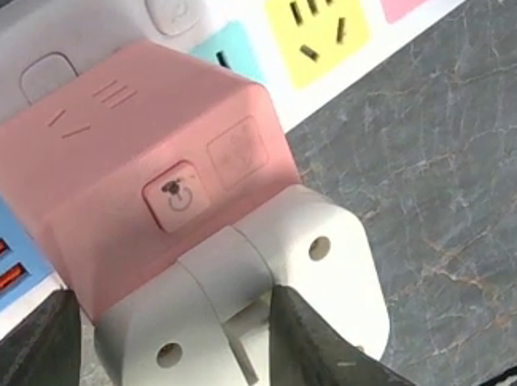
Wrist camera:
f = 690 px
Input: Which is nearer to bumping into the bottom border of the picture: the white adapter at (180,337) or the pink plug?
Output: the white adapter
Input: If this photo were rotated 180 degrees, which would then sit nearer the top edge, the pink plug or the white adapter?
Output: the white adapter
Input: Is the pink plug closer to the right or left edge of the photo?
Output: left
